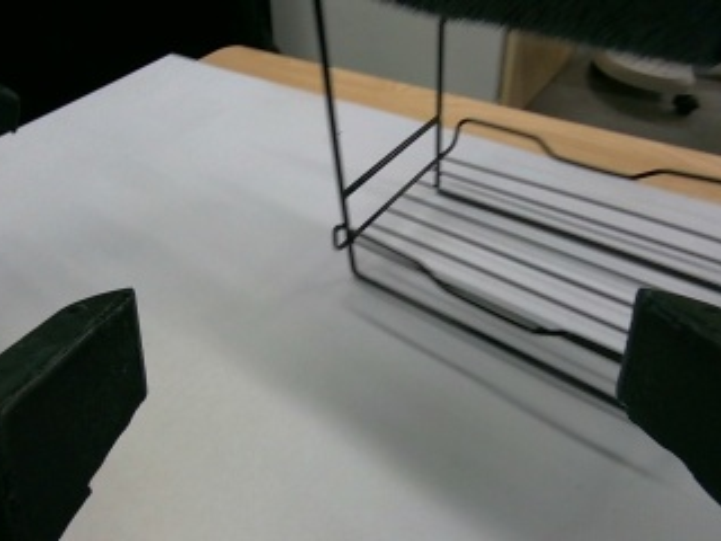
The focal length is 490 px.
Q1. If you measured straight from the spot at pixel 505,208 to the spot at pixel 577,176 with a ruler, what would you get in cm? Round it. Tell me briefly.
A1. About 7 cm apart.

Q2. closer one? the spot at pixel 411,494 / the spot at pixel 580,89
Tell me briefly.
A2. The nearer one is the spot at pixel 411,494.

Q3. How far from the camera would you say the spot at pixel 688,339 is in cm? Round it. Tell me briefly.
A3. Maybe 8 cm.

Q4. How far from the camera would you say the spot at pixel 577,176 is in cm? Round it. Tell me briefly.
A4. Approximately 38 cm.

